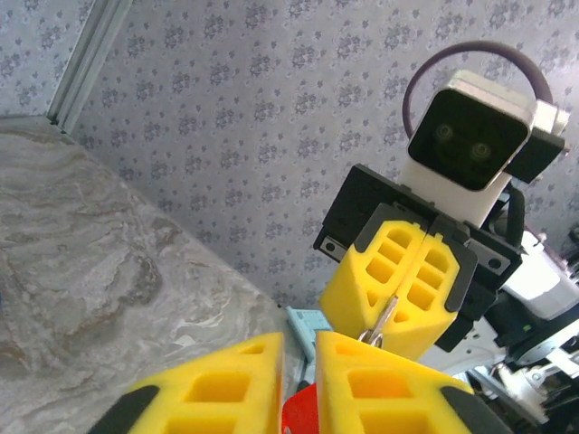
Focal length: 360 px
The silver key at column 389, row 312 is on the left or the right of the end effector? right
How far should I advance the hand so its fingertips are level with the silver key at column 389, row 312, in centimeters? 3.7
